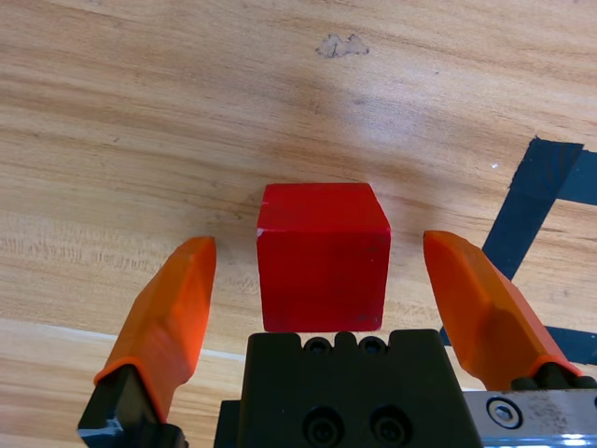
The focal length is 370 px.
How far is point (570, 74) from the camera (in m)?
0.125
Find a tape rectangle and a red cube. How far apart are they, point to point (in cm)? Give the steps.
Tape rectangle: pixel (550, 215), depth ~ 14.9 cm
Red cube: pixel (322, 255), depth ~ 10.7 cm
Offset in the image plane ~ 9.7 cm
Depth offset = 14.9 - 10.7 = 4.2 cm
Distance = sqrt(offset in the image plane**2 + depth offset**2) = sqrt(9.7**2 + 4.2**2) = 10.6 cm
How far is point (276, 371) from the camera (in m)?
0.073
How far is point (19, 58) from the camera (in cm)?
12.4
